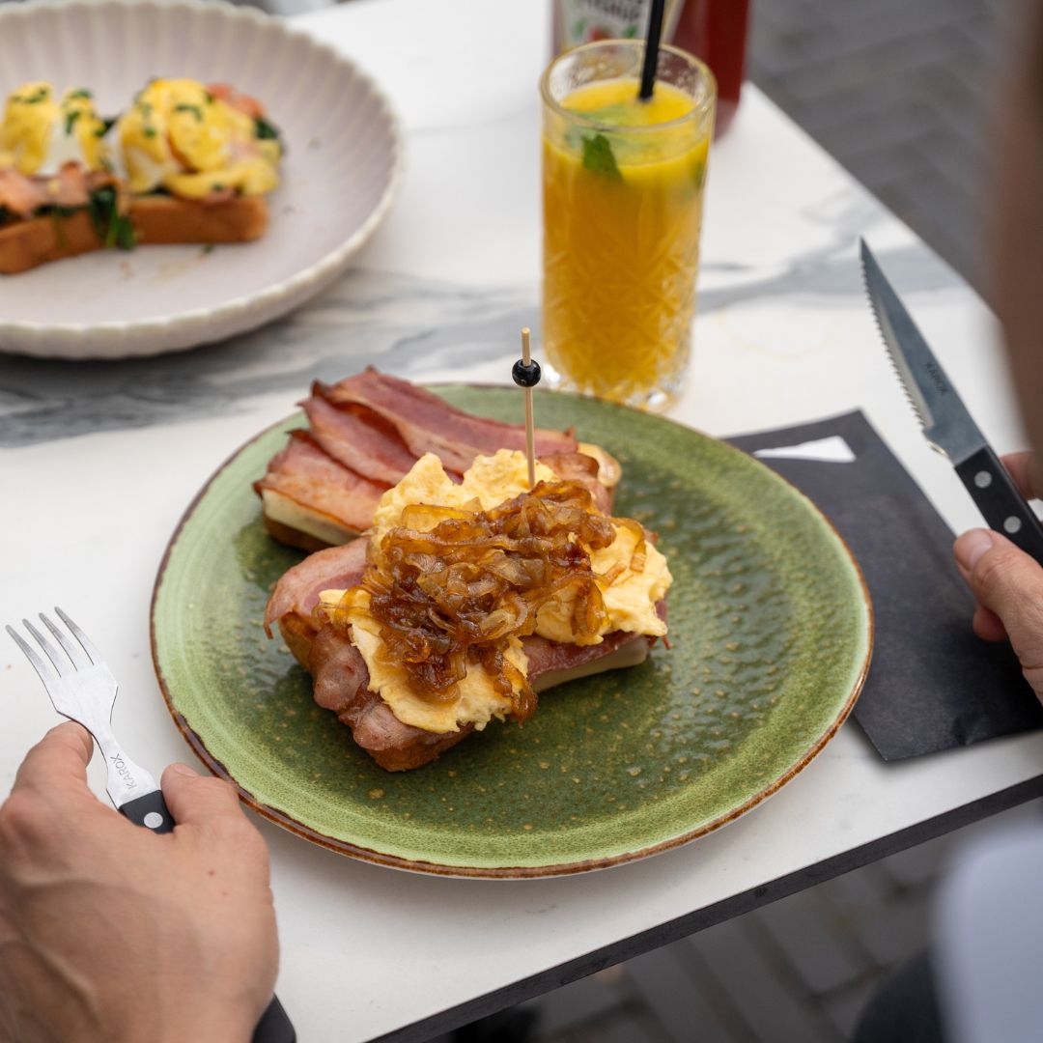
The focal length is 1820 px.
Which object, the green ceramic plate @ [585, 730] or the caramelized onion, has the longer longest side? That would be the green ceramic plate.
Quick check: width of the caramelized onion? Best guess: 7.9 cm.
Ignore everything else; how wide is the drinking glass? 6.8 cm or so.
